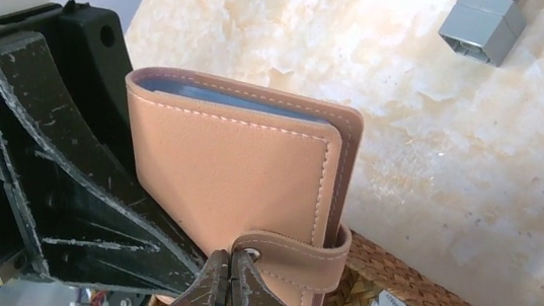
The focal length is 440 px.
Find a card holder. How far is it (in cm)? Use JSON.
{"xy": [244, 147], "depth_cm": 13.0}
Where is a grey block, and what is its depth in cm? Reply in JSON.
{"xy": [483, 27], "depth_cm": 25.0}
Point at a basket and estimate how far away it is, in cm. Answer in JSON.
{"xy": [378, 272], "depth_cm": 24.0}
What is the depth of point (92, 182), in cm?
15.3
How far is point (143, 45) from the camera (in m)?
0.594
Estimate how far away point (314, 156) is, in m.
0.121
